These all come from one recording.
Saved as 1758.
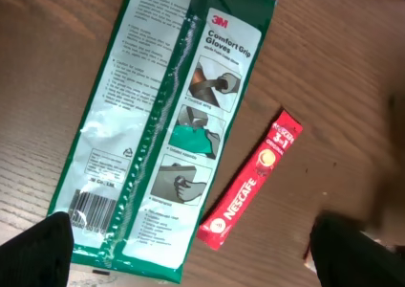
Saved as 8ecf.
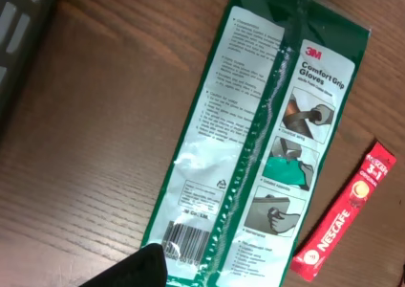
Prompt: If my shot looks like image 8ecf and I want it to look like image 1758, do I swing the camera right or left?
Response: Right.

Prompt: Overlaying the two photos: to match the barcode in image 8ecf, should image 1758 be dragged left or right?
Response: Right.

